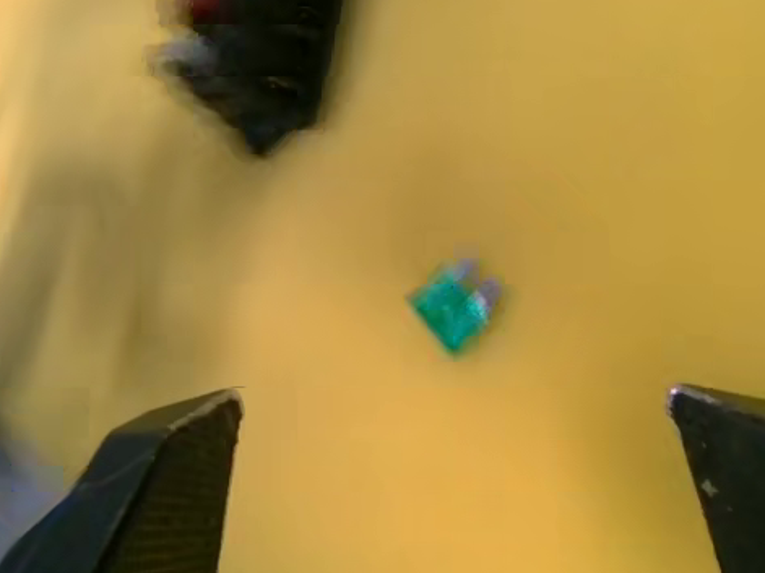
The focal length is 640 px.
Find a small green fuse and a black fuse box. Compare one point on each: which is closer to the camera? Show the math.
Small green fuse: at (452, 310), depth ≈ 12.7 cm
Black fuse box: at (260, 52), depth ≈ 16.8 cm
Compare the depths: 12.7 < 16.8
Answer: small green fuse
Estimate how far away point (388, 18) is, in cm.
15.3
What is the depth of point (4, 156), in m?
0.320
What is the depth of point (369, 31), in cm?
15.6
